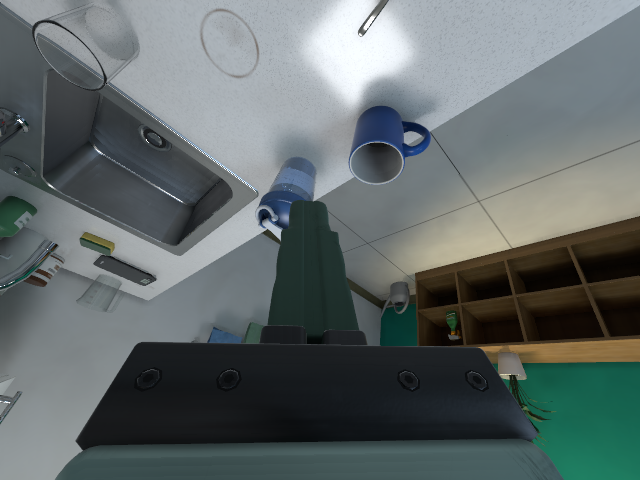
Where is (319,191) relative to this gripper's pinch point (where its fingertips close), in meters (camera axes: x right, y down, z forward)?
(0.006, -0.089, 0.421)

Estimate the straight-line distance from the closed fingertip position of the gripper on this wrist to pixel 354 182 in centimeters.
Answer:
163.6

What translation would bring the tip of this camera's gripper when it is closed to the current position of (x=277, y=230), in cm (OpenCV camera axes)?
(-6.3, 0.1, 28.2)

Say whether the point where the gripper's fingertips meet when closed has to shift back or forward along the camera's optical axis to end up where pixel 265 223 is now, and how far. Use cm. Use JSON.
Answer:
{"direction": "forward", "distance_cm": 27.3}

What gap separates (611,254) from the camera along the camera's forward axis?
1753 millimetres

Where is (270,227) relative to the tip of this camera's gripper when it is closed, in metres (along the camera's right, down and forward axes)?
(-0.074, -0.004, 0.279)

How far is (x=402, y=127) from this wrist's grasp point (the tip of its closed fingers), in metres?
0.315

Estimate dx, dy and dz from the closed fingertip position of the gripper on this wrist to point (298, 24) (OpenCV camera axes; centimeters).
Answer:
(-2.0, -26.3, 18.3)

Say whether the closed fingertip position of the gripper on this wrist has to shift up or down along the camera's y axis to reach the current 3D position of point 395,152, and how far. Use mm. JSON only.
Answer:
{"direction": "up", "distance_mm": 123}

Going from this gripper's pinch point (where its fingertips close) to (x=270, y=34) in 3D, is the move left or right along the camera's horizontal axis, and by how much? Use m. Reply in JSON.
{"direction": "left", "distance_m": 0.059}

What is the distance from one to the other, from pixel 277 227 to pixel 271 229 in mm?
14

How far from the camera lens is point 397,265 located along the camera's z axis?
8.068 ft

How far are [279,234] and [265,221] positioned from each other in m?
0.034

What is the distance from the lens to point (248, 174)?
584 millimetres

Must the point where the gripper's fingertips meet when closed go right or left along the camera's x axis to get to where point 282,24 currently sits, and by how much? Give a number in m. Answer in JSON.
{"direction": "left", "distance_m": 0.042}

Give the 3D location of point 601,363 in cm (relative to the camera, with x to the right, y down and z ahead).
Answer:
(173.4, 76.1, 166.5)

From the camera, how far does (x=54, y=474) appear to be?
43.57 inches

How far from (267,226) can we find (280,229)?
0.072ft

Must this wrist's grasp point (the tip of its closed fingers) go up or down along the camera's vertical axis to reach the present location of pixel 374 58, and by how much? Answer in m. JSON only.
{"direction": "up", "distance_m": 0.229}

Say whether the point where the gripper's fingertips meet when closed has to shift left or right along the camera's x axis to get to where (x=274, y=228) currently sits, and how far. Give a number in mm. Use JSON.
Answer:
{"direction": "left", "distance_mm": 68}
